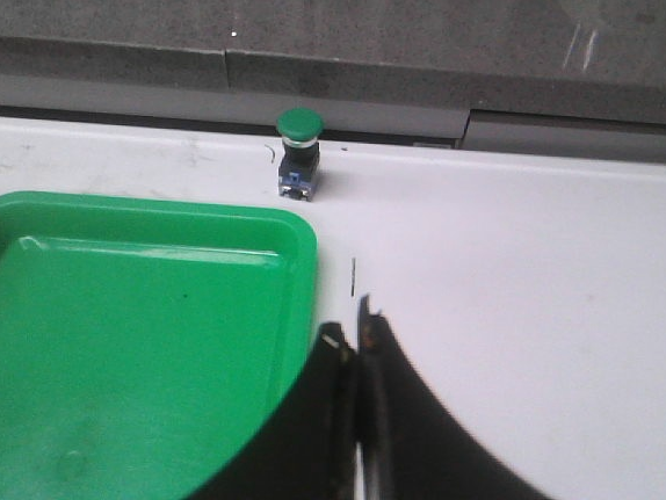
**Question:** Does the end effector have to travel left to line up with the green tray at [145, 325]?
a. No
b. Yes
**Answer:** b. Yes

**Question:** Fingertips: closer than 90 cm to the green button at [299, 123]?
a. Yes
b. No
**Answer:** a. Yes

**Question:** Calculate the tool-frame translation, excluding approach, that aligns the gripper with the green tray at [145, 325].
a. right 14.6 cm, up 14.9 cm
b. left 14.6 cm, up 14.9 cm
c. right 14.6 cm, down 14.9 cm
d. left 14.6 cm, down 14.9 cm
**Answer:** d. left 14.6 cm, down 14.9 cm

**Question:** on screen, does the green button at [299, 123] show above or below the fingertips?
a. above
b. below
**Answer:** a. above

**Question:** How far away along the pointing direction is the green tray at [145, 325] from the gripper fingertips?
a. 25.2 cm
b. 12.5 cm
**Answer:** a. 25.2 cm

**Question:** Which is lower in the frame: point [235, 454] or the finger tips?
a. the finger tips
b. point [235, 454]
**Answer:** b. point [235, 454]

